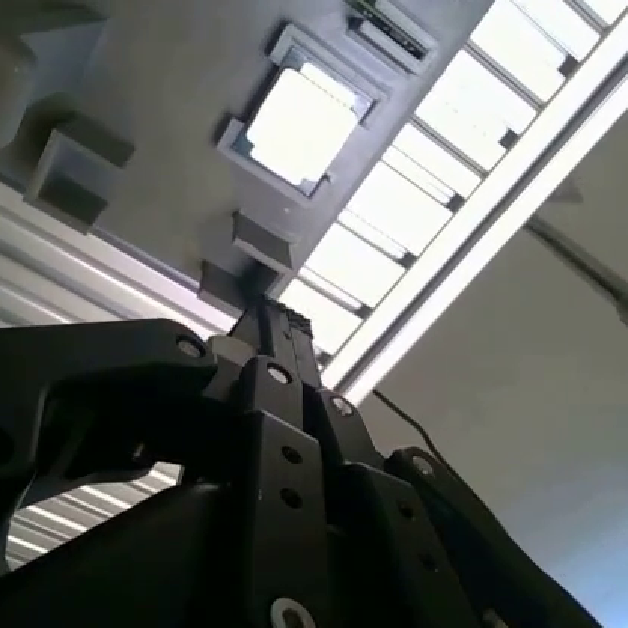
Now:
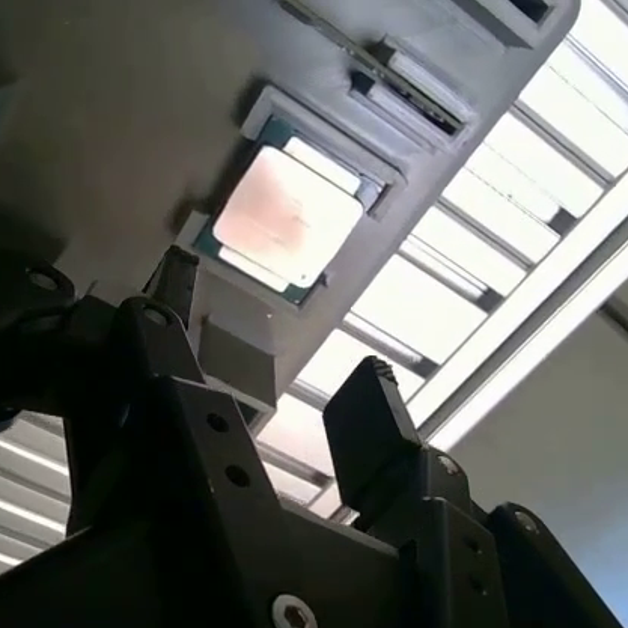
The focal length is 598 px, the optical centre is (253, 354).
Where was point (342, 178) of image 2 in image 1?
[342, 94]
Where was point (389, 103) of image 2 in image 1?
[375, 35]
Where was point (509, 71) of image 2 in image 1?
[461, 15]
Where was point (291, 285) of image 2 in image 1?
[304, 179]
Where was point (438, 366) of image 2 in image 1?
[415, 258]
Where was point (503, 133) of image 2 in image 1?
[459, 64]
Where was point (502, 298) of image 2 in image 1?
[463, 200]
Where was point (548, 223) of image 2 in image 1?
[499, 141]
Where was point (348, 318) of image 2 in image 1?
[344, 214]
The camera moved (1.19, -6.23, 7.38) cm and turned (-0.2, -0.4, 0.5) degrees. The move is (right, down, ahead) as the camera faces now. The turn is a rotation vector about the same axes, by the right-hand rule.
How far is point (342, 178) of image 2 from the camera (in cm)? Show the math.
Same point in image 1: (342, 94)
Lens distortion: small
Corrected for the turn = (342, 94) rotated by (0.2, 0.4, -0.5) degrees = (344, 90)
Disparity in y = 90 - 178 = -88 px
Pixels from centre = 90 - 354 = -264 px
Depth = (focal length * move down - pixels from centre * move ahead) / disparity = (598 * (-6.23) - (-264) * 7.38) / (-88) = (-3725.54 - (-1948.32)) / (-88) = -1777.22 / (-88) = 20.2 cm
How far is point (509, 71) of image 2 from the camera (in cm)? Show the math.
Same point in image 1: (461, 15)
Lens distortion: small
Corrected for the turn = (461, 15) rotated by (0.2, 0.4, -0.5) degrees = (463, 10)
Disparity in y = 10 - 71 = -61 px
Pixels from centre = 10 - 354 = -344 px
Depth = (focal length * move down - pixels from centre * move ahead) / disparity = (598 * (-6.23) - (-344) * 7.38) / (-61) = (-3725.54 - (-2538.72)) / (-61) = -1186.82 / (-61) = 19.5 cm
